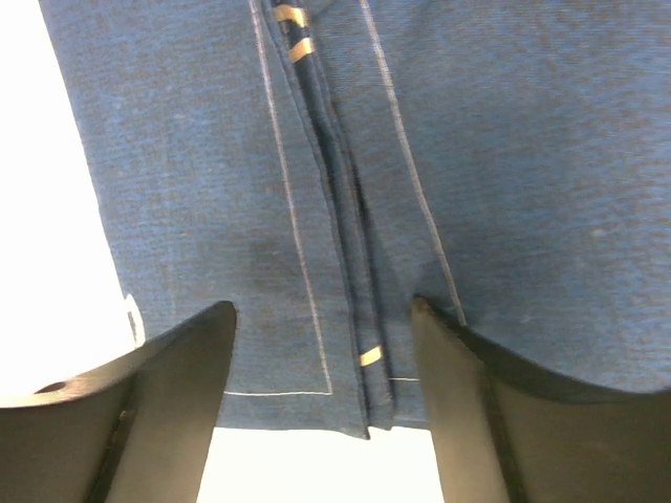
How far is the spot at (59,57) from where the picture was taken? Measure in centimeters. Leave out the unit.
15.7
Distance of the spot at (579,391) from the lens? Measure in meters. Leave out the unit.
0.067
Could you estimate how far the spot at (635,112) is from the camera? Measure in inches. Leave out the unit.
4.2
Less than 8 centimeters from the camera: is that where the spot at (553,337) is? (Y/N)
N
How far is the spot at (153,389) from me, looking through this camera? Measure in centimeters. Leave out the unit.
7.5
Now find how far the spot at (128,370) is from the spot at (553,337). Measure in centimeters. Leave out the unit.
12.3
